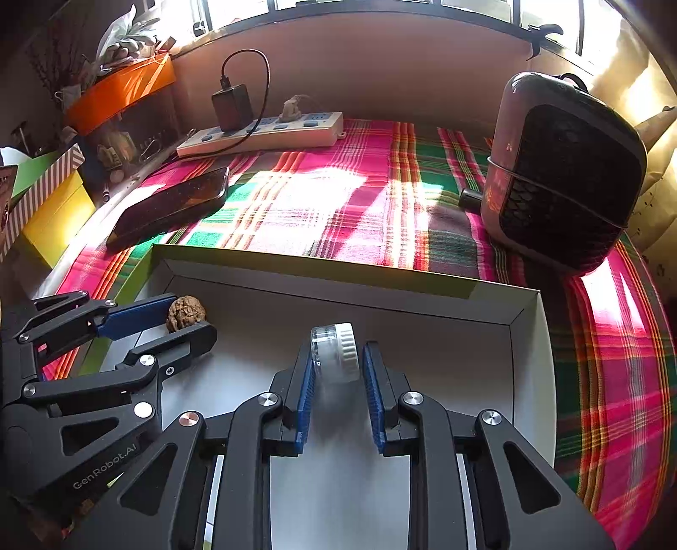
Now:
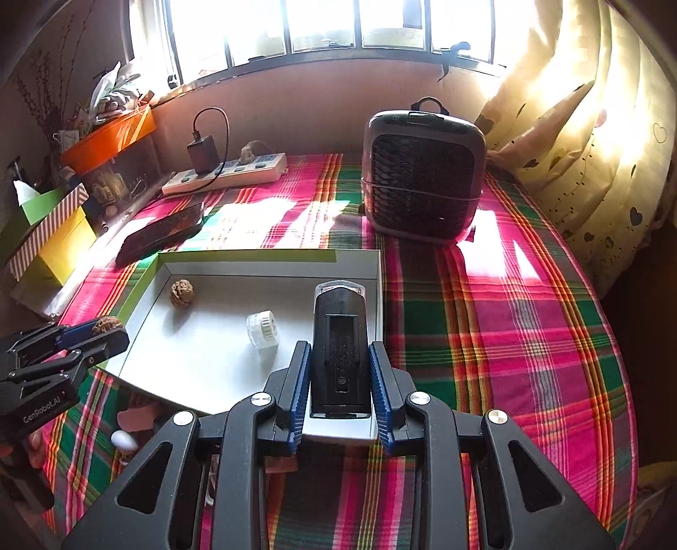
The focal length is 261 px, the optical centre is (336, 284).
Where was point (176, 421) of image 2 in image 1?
on the gripper
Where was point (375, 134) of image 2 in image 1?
[532, 102]
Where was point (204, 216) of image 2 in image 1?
[229, 186]
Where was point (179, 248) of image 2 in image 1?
[188, 234]
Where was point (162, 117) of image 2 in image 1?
[184, 69]
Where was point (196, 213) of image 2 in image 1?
[218, 182]
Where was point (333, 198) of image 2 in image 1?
[419, 178]
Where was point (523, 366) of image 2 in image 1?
[629, 443]
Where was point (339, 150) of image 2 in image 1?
[406, 120]
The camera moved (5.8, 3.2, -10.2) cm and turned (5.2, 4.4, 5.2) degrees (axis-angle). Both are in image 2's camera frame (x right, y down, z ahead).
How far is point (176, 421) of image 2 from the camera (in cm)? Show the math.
Match in image 1: it moves with the camera, so can't triangulate
Depth by eye ≈ 6.0 cm
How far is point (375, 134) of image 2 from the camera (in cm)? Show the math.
Match in image 1: (532, 102)
Lens distortion: too large to triangulate
Depth by eye ≈ 20.5 cm
